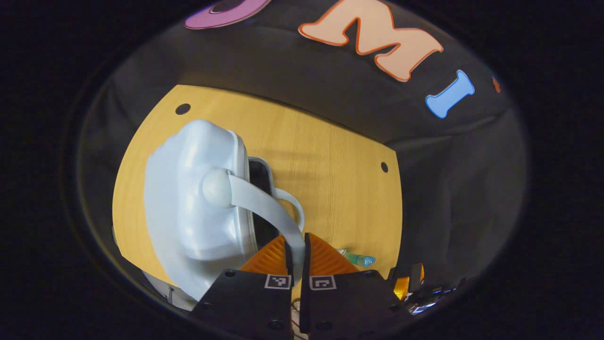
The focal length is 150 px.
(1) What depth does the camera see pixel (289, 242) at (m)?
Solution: Around 0.107 m
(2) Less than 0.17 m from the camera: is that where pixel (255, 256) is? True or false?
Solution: True
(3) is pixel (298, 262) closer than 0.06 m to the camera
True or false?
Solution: False
